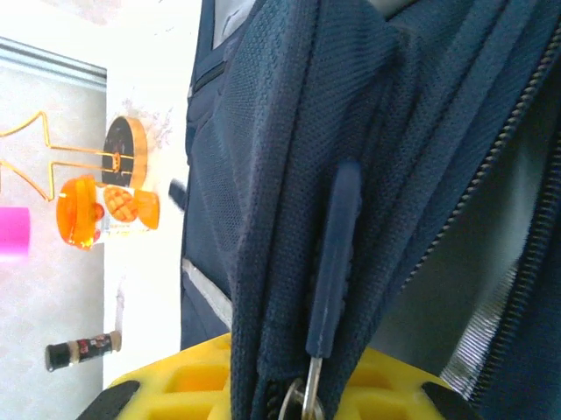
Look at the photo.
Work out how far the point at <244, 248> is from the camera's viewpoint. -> approximately 6.3 centimetres
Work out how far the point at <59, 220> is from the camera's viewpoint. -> approximately 45.3 centimetres
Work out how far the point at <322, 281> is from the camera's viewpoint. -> approximately 6.0 centimetres
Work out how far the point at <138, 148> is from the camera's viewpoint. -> approximately 53.2 centimetres
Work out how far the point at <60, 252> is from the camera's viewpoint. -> approximately 67.4 centimetres
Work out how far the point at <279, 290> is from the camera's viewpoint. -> approximately 6.3 centimetres
